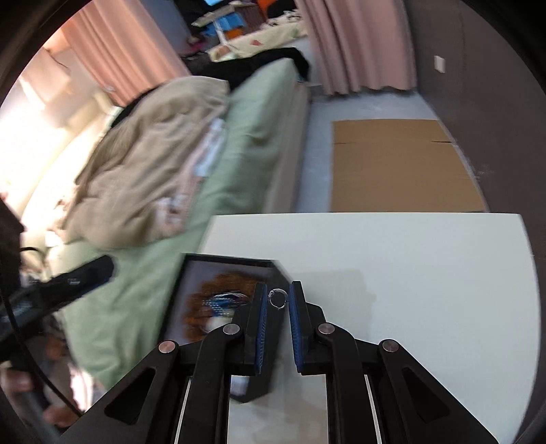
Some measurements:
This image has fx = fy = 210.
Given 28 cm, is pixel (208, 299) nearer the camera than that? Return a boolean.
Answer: True
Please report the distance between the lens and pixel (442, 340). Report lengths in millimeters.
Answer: 122 mm
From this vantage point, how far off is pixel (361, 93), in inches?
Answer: 46.5 in
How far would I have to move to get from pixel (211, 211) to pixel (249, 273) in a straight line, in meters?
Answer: 0.176 m
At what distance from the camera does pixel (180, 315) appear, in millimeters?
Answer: 183 mm
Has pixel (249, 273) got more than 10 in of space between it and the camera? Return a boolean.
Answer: False
